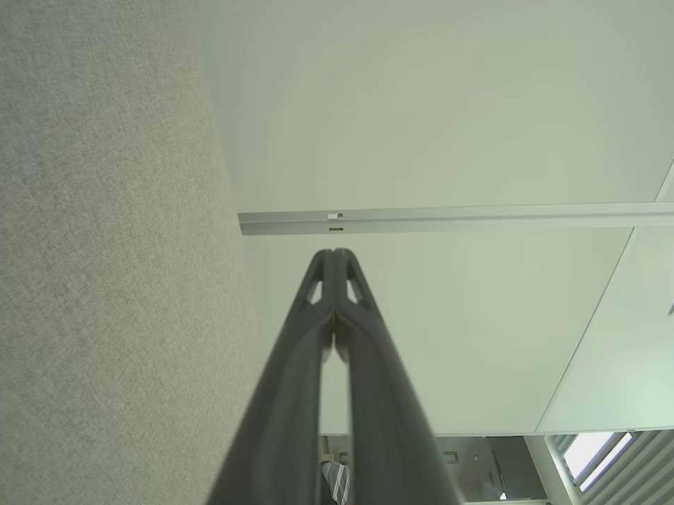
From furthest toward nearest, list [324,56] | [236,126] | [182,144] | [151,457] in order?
[236,126], [324,56], [182,144], [151,457]

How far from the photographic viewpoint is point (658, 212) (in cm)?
73.7

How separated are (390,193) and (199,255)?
532 mm

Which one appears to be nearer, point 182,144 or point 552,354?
point 182,144

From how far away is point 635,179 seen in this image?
728mm

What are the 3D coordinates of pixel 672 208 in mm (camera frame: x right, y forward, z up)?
(716, 725, 93)

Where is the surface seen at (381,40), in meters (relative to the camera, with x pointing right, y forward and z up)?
(0.079, 0.588, 0.374)

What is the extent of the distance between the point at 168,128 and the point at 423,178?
22.72 inches

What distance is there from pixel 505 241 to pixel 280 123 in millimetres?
582

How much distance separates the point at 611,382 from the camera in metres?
1.099

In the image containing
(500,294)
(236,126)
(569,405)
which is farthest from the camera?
(569,405)

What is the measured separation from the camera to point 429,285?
907mm

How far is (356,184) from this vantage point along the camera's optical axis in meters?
0.746

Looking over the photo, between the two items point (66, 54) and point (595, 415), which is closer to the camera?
point (66, 54)

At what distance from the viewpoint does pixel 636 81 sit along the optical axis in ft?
2.002

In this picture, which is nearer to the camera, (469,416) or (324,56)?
(324,56)

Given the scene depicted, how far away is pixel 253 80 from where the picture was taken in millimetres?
622

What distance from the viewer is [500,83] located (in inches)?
24.61

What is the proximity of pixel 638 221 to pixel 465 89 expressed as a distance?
49.2 centimetres

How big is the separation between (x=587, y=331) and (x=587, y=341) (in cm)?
4.2

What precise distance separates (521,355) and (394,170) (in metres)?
0.722

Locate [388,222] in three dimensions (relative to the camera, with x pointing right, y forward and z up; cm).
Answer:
(12.0, 80.0, 7.0)

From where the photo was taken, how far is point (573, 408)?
118.6 centimetres
